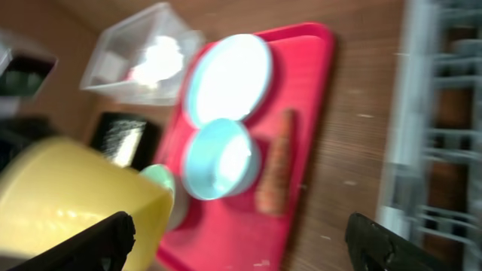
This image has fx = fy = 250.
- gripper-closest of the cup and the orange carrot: cup
